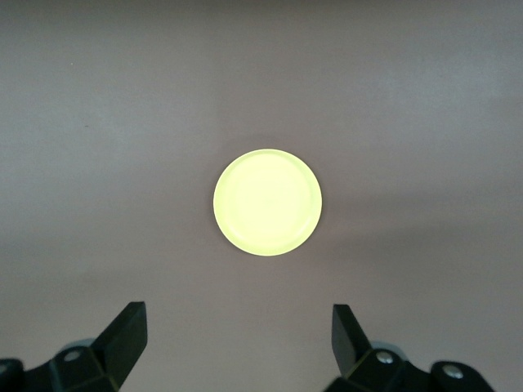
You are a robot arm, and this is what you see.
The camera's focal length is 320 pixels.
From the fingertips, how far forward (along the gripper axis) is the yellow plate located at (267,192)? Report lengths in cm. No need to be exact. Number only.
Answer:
39
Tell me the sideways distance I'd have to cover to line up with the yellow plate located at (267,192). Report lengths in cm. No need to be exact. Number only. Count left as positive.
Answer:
-2
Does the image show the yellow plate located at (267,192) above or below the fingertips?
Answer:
above
